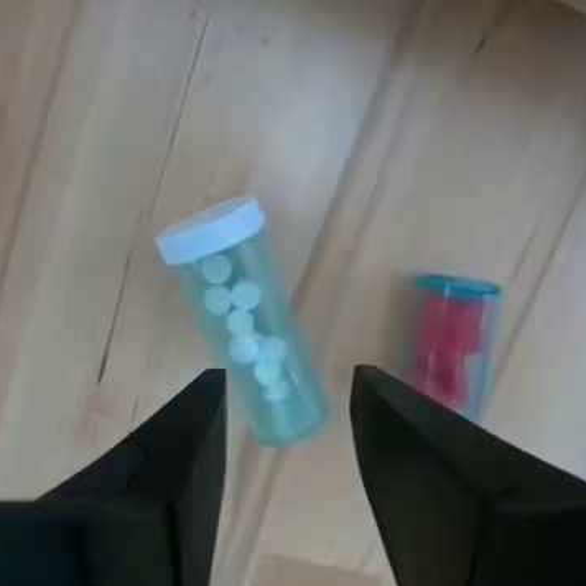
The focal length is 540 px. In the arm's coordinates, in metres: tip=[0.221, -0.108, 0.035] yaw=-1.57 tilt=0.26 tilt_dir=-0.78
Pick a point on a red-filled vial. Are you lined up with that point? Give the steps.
Red-filled vial: pixel (450, 336)
Spot straight below the gripper: (266, 357)
Offset right in the picture: about 0.053 m
Offset up in the picture: about 0.002 m
Picture right, in the arm's axes = (cos(yaw), sin(yaw)) = (cos(-1.57), sin(-1.57)) = (0.001, -1.000)
Picture up, in the arm's axes = (-sin(yaw), cos(yaw)) = (1.000, 0.001)
Move = offset right * picture right + offset up * picture up = 0.053 * (0.001, -1.000) + 0.002 * (1.000, 0.001) = (0.002, -0.053) m
Goal = tip + move = (0.221, -0.108) + (0.002, -0.053) = (0.223, -0.161) m
Distance to move = sqrt(0.002^2 + (-0.053)^2) = 0.053 m
Lined up (within 0.02 m)? 0.053 >= 0.02, so no
